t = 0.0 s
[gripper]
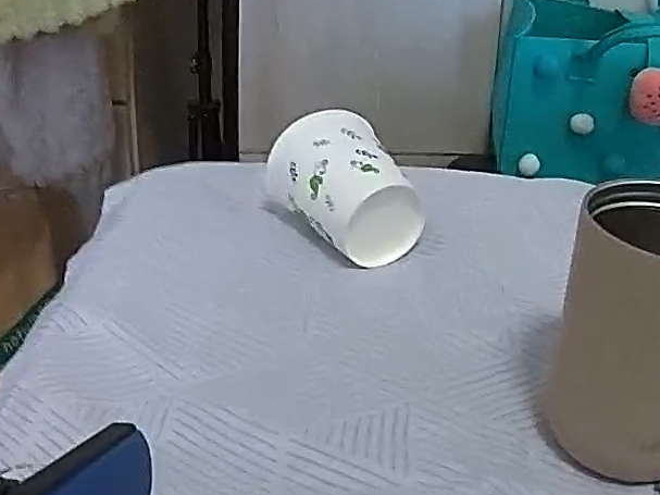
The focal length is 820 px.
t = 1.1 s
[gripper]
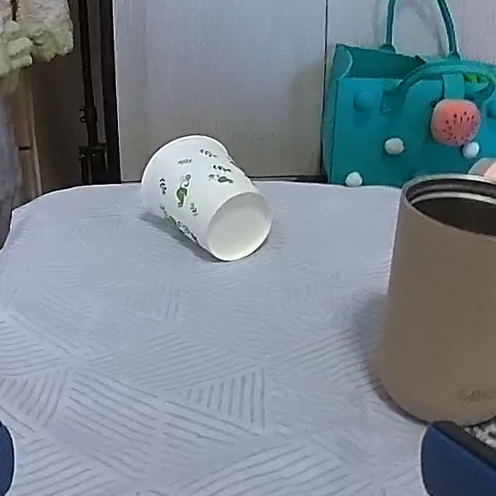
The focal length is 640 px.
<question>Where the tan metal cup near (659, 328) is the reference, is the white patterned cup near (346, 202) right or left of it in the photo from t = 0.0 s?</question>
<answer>left</answer>
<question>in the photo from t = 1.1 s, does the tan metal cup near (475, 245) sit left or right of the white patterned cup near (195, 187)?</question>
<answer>right</answer>
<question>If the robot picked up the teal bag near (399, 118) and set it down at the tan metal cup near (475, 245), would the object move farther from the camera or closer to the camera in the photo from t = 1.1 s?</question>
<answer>closer</answer>
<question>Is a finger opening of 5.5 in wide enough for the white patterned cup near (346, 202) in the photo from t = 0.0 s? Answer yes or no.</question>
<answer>Yes.</answer>
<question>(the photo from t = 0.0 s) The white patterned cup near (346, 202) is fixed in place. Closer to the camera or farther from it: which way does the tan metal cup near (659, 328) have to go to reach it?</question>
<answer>farther</answer>
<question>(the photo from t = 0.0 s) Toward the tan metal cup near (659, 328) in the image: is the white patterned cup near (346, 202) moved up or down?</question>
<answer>down</answer>
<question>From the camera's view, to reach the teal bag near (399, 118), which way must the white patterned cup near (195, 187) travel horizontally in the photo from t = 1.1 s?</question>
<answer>right</answer>
